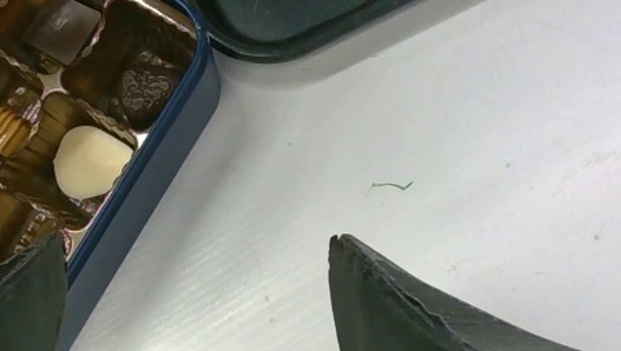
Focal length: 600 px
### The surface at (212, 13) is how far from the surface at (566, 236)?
17.7 cm

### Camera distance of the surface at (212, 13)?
26.4 cm

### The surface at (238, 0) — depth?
27.3 cm

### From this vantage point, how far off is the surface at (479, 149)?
27.2 cm

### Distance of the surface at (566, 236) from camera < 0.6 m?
yes

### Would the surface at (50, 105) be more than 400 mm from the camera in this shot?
no

